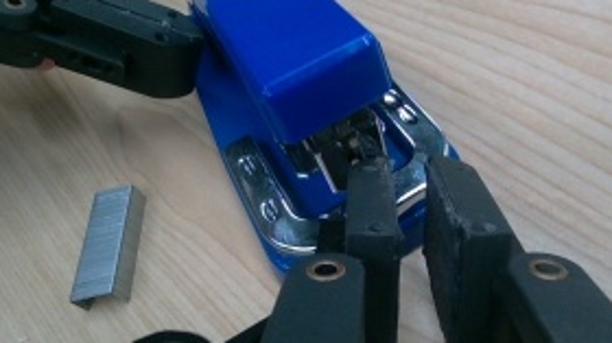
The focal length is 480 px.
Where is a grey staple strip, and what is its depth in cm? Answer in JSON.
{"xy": [110, 245], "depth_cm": 13.4}
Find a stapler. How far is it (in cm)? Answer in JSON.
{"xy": [291, 51], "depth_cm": 8.6}
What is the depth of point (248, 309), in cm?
12.4
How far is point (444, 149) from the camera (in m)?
0.106
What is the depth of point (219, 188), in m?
0.149
